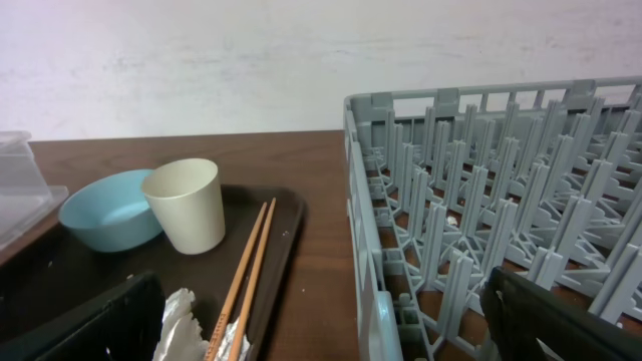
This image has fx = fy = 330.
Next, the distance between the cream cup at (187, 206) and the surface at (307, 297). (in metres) roughly 0.140 metres
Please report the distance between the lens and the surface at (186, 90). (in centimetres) 60.2 centimetres from the camera.
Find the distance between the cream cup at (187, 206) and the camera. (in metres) 0.304 metres.
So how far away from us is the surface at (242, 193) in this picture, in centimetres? It's roughly 43.6 centimetres from the lens.
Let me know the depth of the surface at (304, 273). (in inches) It's roughly 12.6 inches from the lens.
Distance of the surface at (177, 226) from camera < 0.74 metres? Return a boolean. true
